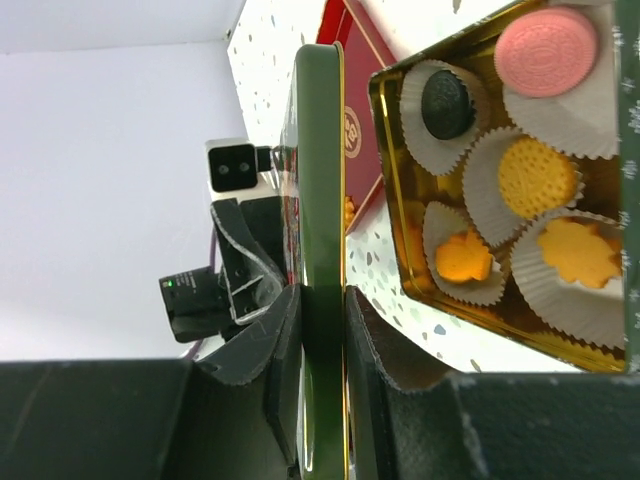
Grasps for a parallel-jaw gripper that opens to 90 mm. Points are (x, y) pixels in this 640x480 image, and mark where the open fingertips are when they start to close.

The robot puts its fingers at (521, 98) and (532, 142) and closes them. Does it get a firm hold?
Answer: No

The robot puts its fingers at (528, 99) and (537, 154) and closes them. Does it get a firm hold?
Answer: No

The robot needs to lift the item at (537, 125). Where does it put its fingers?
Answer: [[518, 151], [550, 99]]

